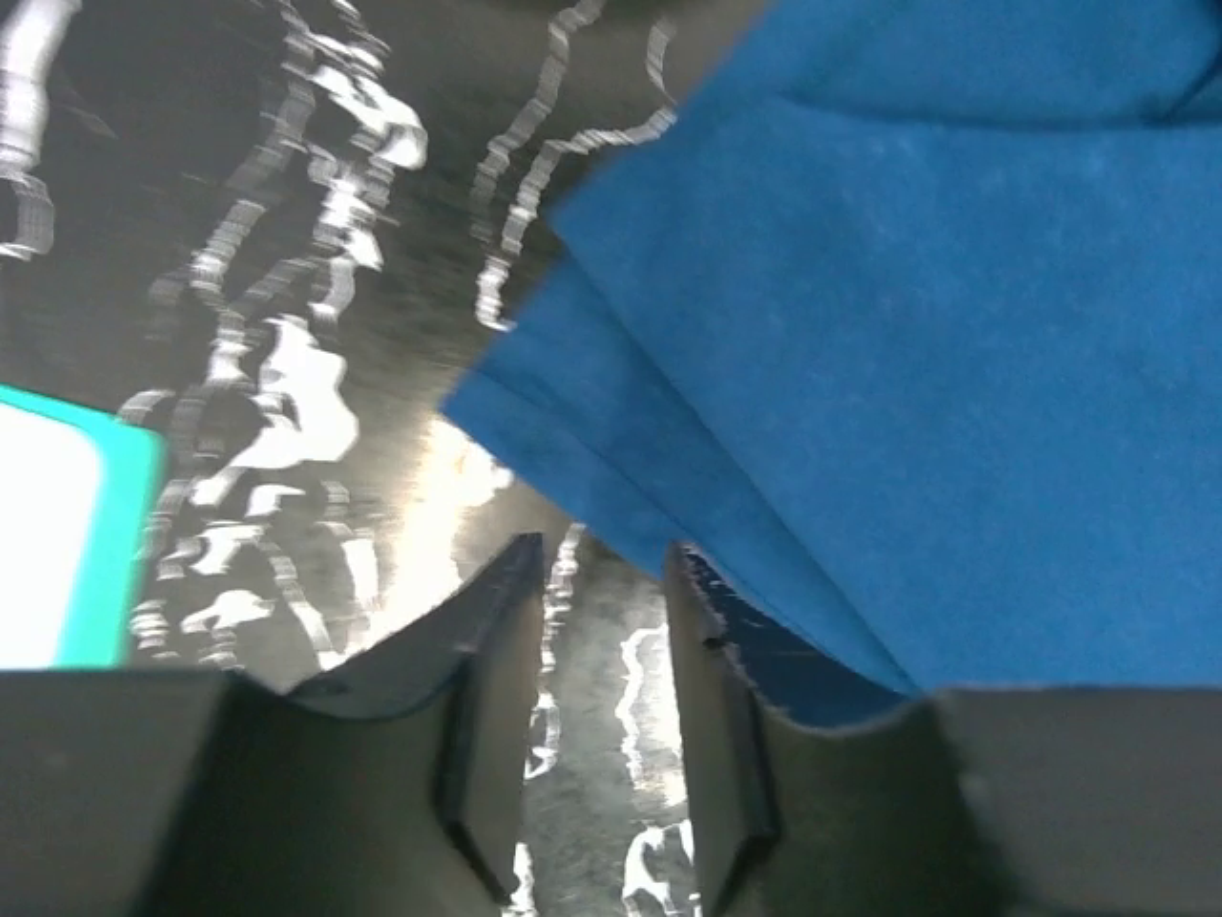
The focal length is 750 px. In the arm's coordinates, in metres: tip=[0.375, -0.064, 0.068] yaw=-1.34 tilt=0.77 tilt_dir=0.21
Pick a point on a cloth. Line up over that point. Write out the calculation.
Cloth: pixel (871, 335)
Spot straight below the gripper: (603, 515)
Offset right in the image ≈ 0.065 m
Offset up in the image ≈ 0.048 m
Image right, in the arm's axes = (cos(yaw), sin(yaw)) = (cos(-1.34), sin(-1.34)) = (0.229, -0.973)
Image up, in the arm's axes = (-sin(yaw), cos(yaw)) = (0.973, 0.229)
Move = offset right · image right + offset up · image up = 0.065 · (0.229, -0.973) + 0.048 · (0.973, 0.229) = (0.062, -0.052) m
New position = tip + move = (0.375, -0.064) + (0.062, -0.052) = (0.437, -0.116) m
Length of the move = √(0.062² + (-0.052)²) = 0.081 m
Lined up before moving (within 0.02 m)? 0.081 ≥ 0.02, so no
